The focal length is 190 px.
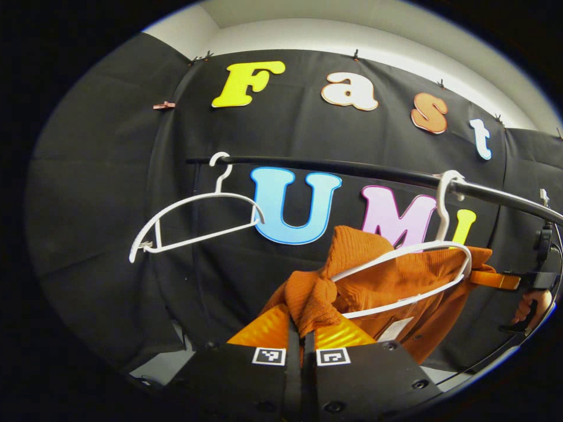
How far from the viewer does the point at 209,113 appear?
668 mm

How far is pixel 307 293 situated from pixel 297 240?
1.918ft

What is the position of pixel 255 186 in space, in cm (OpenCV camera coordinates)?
(-9.7, -10.3, 69.3)

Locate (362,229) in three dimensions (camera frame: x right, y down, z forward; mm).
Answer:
(297, 78, 644)

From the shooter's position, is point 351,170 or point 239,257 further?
point 239,257

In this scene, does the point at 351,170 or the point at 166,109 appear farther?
the point at 166,109

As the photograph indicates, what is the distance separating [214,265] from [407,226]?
2.756ft

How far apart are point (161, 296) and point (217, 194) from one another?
0.874m

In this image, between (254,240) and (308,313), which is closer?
(308,313)

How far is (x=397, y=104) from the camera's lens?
1.834 ft

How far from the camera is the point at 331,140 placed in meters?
0.634

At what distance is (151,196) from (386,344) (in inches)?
36.46

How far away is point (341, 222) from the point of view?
661 millimetres

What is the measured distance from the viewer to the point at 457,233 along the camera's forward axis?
55.8cm

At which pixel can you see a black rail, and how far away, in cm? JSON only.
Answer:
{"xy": [385, 173], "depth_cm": 18.5}

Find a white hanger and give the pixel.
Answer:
[420, 272]

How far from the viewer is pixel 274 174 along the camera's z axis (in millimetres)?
676

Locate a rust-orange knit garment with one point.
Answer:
[385, 281]

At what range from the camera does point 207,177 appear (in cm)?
71.0

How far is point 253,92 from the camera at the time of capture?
63.6 centimetres
